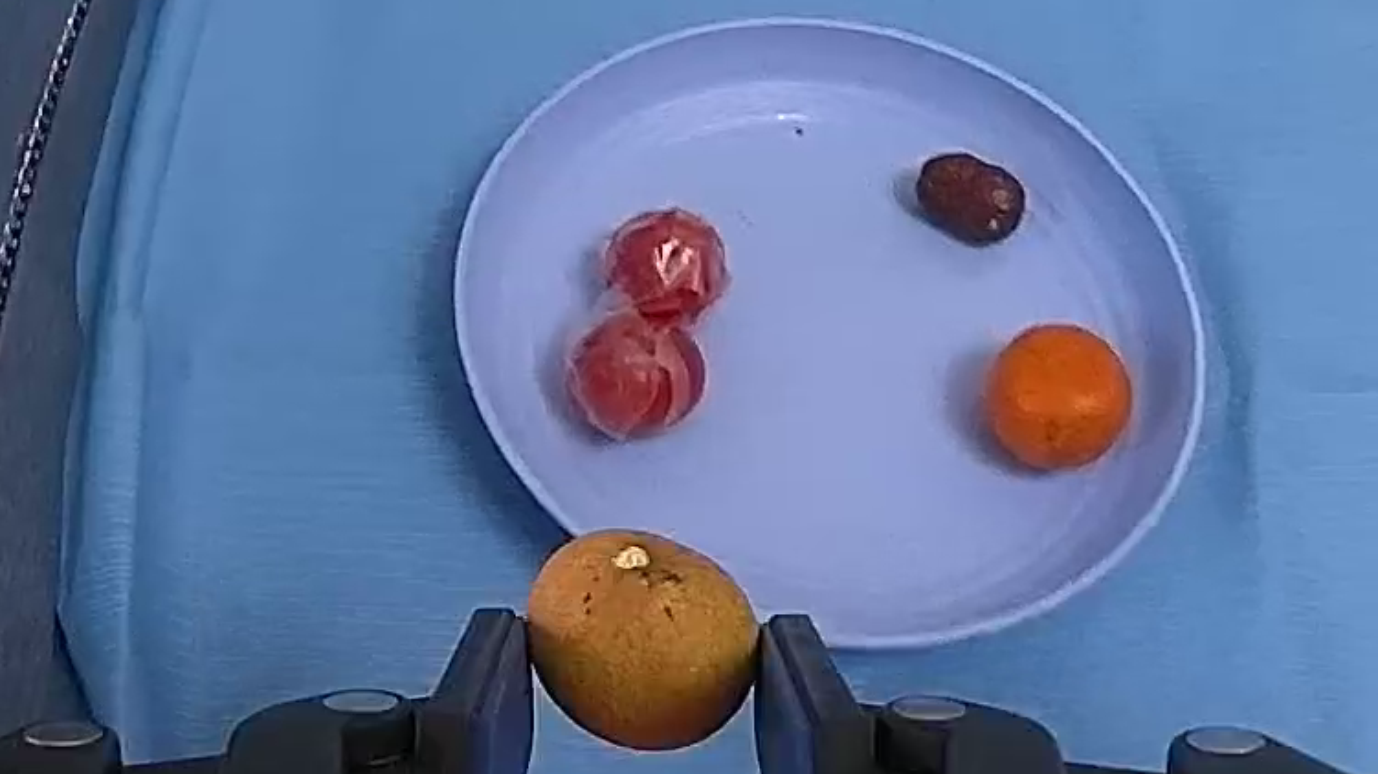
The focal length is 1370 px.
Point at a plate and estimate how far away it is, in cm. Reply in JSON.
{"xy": [837, 475], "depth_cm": 33.8}
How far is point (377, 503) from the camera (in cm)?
32.6
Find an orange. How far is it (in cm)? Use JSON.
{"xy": [1061, 384], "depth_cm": 32.8}
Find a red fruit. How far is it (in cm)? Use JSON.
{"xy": [633, 375], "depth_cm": 32.8}
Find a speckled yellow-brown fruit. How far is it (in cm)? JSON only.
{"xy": [644, 631], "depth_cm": 14.2}
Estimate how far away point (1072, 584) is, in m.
0.303
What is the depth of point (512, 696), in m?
0.126
